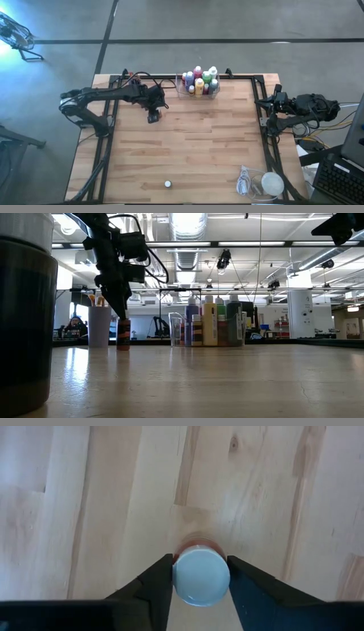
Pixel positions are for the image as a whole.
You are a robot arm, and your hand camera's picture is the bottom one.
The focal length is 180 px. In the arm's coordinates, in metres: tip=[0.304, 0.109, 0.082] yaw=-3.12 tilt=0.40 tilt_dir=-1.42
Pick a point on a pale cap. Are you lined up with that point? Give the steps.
Pale cap: pixel (200, 578)
Spot straight below the gripper: (200, 562)
Error right in the image ≈ -0.001 m
Error up in the image ≈ -0.005 m
Image right, in the arm's axes = (cos(yaw), sin(yaw)) = (cos(-3.12), sin(-3.12)) = (-1.000, -0.022)
Image up, in the arm's axes = (-sin(yaw), cos(yaw)) = (0.022, -1.000)
Move = error right × image right + error up × image up = -0.001 × (-1.000, -0.022) + (-0.005) × (0.022, -1.000) = (0.001, 0.005) m
Goal = tip + move = (0.304, 0.109) + (0.001, 0.005) = (0.305, 0.114) m
Length of the move = √(0.001² + 0.005²) = 0.005 m
Lined up (within 0.02 m)? 0.005 < 0.02, so yes
